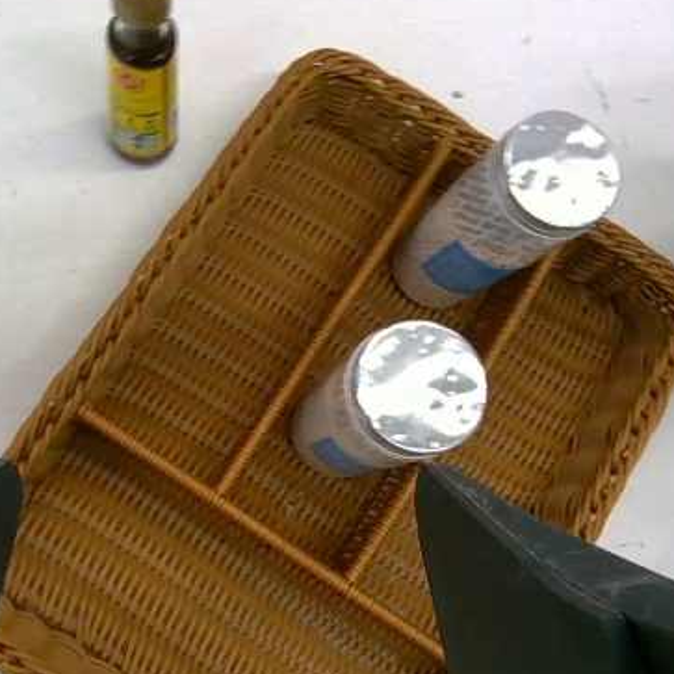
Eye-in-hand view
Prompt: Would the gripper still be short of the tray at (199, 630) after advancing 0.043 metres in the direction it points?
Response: Yes.

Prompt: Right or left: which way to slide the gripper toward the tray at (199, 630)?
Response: Left.

